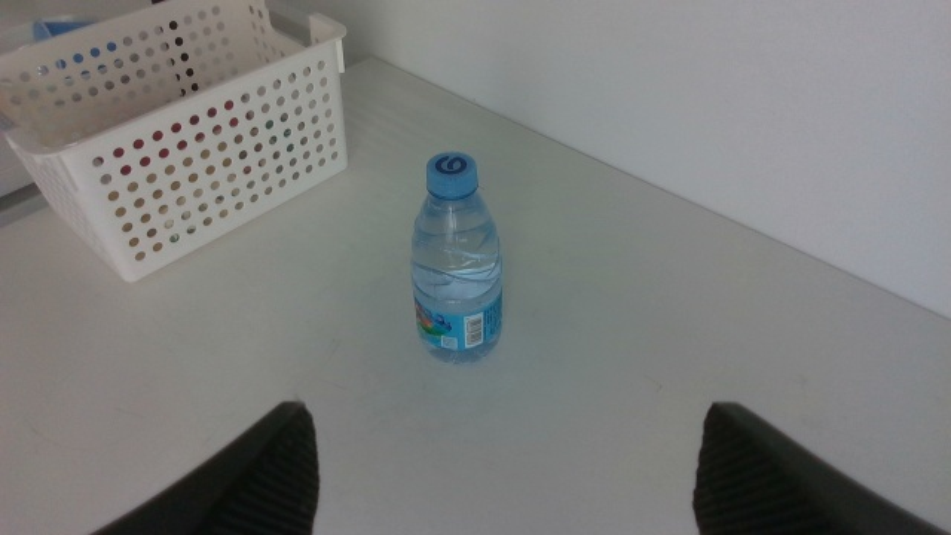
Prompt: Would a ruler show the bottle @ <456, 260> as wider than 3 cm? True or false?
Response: True.

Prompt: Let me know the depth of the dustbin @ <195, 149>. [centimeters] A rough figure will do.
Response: 54 cm.

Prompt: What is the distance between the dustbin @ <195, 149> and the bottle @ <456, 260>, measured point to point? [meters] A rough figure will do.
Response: 0.26 m.

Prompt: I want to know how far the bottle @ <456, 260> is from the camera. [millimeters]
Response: 436 mm.

